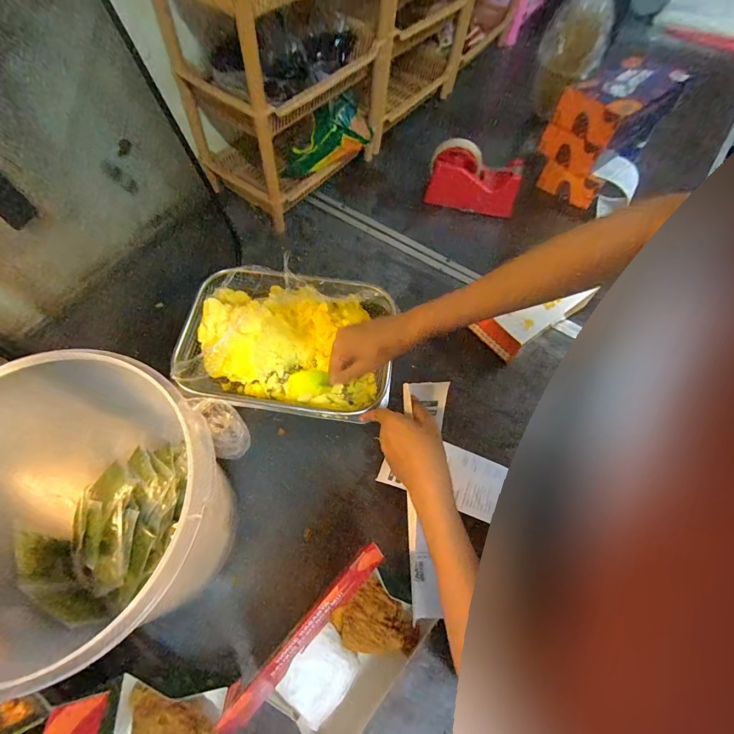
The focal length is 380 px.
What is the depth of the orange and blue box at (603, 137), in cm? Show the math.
Opposite edges: (639, 58), (569, 206)
Real size ≈ 29.0 cm
Size in the image = √((639 − 569)² + (206 − 58)²) = 164 px
Distance from the camera = focal length × real size / size in the image = 380 × 29.0 / 164 = 67.2 cm
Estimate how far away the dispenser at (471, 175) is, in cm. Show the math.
Opposite edges: (429, 168), (520, 186)
Real size ≈ 16.4 cm
Size in the image = √((520 − 429)² + (186 − 168)²) = 93 px
Distance from the camera = focal length × real size / size in the image = 380 × 16.4 / 93 = 67.0 cm
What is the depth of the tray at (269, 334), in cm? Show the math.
Opposite edges: (174, 347), (391, 378)
Real size ≈ 31.2 cm
Size in the image = √((391 − 174)² + (378 − 347)²) = 219 px
Distance from the camera = focal length × real size / size in the image = 380 × 31.2 / 219 = 54.1 cm
